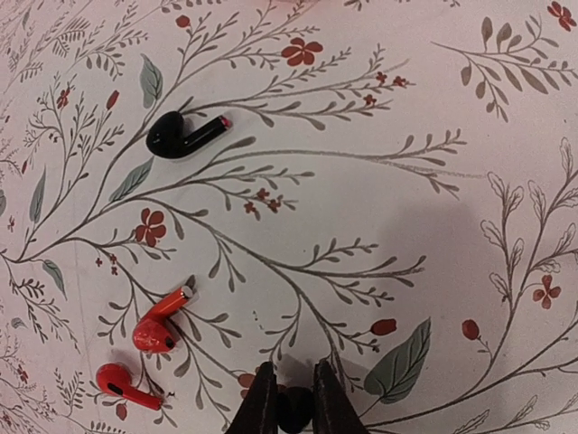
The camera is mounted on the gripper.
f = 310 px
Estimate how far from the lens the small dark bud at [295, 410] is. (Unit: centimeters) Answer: about 6.5 centimeters
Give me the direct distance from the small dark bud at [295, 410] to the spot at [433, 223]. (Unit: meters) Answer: about 0.069 meters
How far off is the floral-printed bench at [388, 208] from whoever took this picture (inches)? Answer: about 3.8 inches
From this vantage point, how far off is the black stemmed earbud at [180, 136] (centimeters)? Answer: about 10.7 centimeters
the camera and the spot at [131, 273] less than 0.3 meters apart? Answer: yep
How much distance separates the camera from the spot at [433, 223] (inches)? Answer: about 3.6 inches
